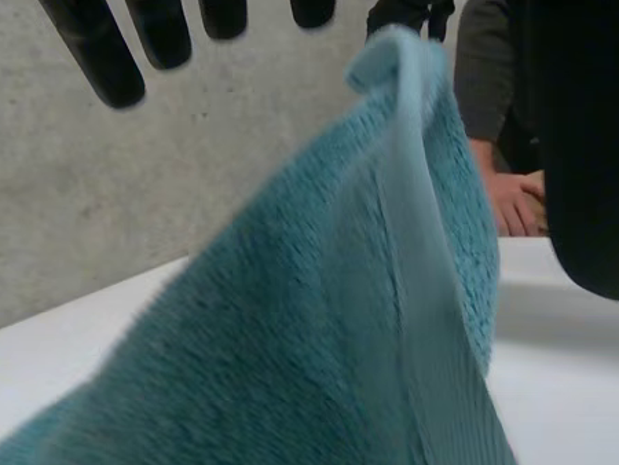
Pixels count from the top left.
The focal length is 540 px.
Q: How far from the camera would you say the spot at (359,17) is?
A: approx. 1.187 metres
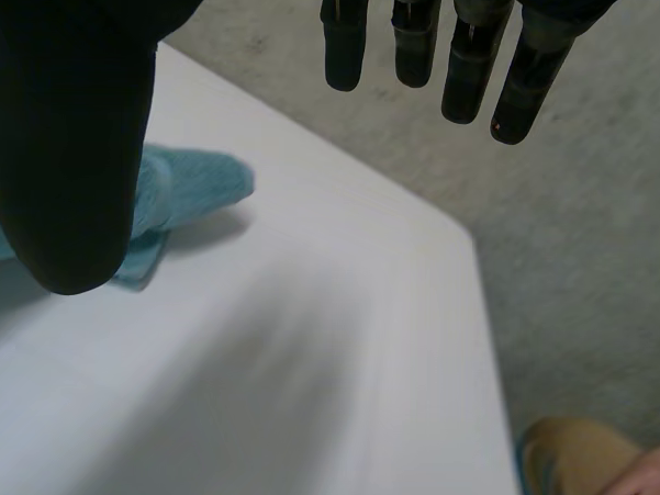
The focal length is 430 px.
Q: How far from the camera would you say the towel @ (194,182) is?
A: approx. 0.314 metres
